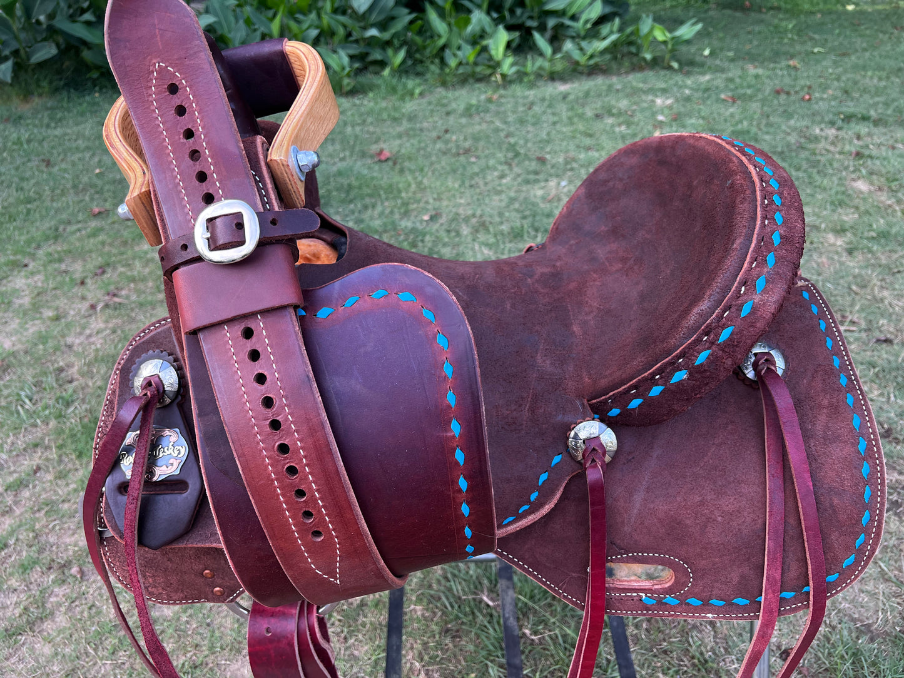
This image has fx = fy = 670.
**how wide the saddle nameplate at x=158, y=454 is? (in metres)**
0.059 metres wide.

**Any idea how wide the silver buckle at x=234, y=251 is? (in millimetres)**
49 millimetres, roughly.

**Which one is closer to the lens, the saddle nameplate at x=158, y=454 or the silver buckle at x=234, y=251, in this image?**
Pretty sure it's the silver buckle.

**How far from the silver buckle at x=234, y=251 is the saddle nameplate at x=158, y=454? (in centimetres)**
21.2 centimetres or so.

